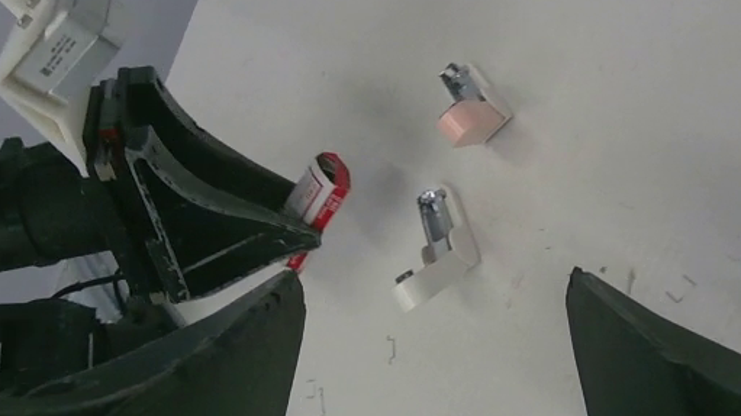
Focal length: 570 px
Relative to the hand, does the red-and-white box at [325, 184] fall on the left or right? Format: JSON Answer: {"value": "left"}
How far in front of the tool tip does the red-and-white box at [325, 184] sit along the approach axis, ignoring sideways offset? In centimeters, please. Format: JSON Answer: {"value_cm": 13.7}
